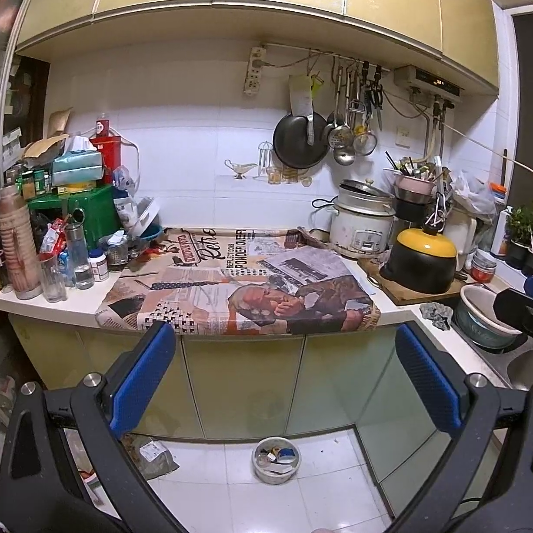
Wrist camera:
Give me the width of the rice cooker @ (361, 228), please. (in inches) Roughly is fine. 9 in.
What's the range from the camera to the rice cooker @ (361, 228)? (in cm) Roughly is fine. 95 cm.
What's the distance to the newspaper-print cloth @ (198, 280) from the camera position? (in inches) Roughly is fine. 30 in.
